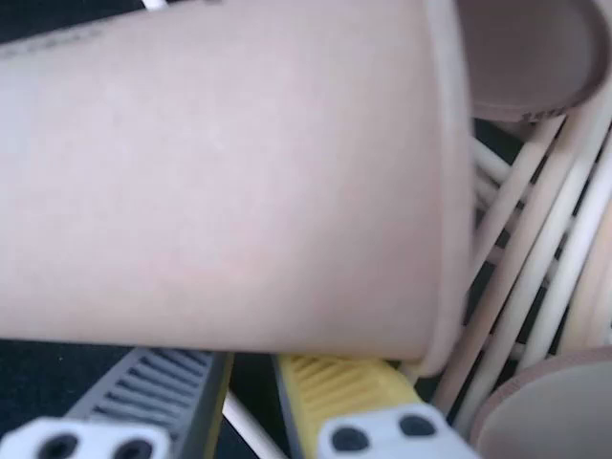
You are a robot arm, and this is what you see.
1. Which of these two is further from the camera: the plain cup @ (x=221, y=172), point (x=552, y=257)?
Point (x=552, y=257).
